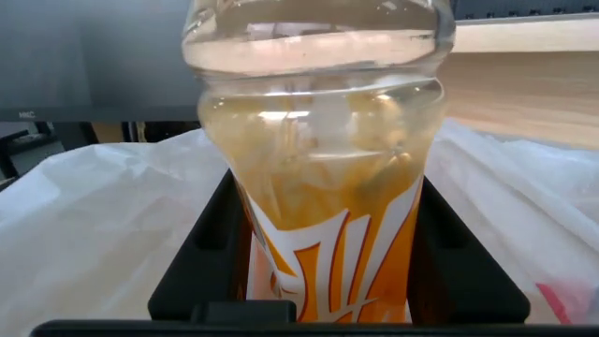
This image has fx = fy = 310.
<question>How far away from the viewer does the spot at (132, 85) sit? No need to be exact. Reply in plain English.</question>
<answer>Around 32 cm.</answer>
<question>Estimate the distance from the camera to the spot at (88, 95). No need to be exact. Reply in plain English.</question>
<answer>I'd say 33 cm.</answer>
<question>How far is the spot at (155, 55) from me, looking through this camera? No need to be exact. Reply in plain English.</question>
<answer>Close to 30 cm.</answer>
